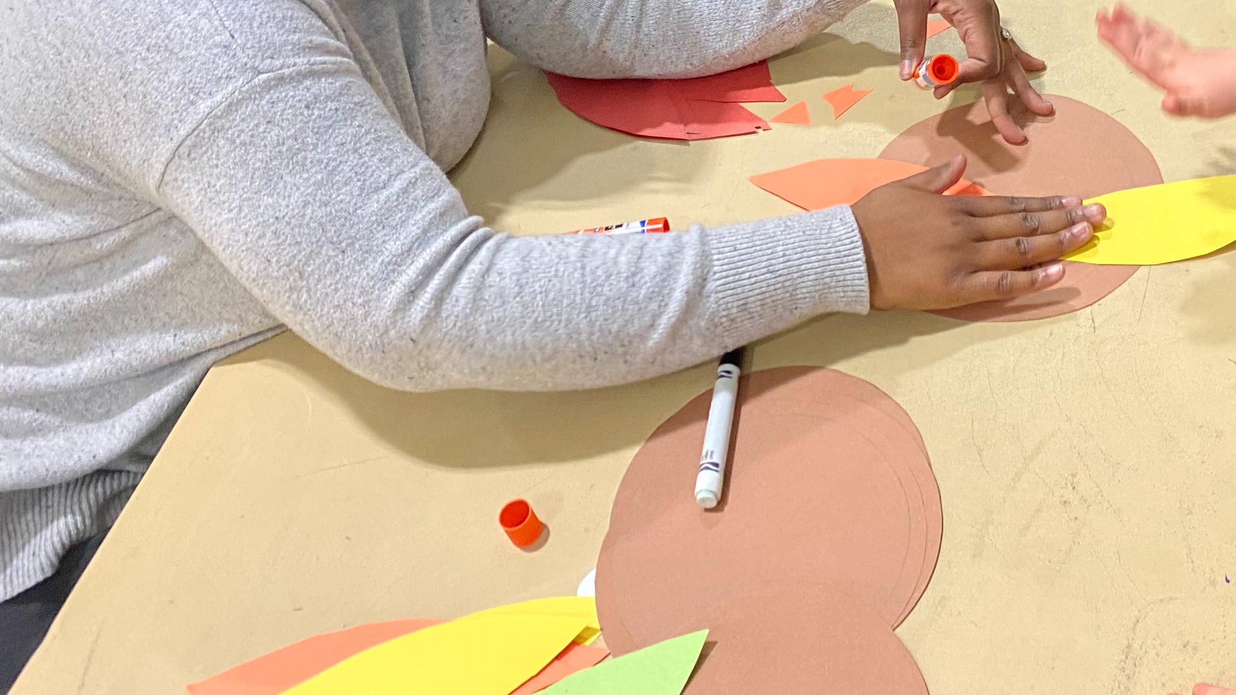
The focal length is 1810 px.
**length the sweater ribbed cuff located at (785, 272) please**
Approx. 3.6 in

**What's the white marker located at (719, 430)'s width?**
Approx. 0.5 in

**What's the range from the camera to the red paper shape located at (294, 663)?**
Approx. 37.4 in

